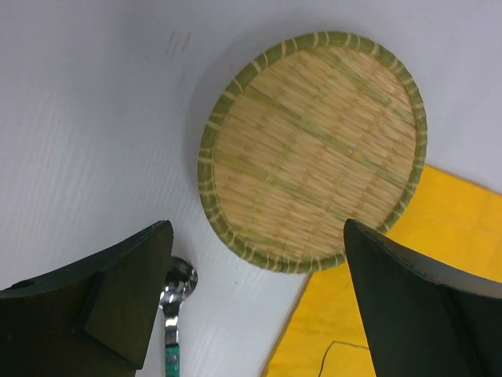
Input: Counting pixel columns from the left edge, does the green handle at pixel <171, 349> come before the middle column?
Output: Yes
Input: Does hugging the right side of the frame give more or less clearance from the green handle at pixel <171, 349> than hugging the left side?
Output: More
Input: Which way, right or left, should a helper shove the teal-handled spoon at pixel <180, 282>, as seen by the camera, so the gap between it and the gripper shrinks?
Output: Right
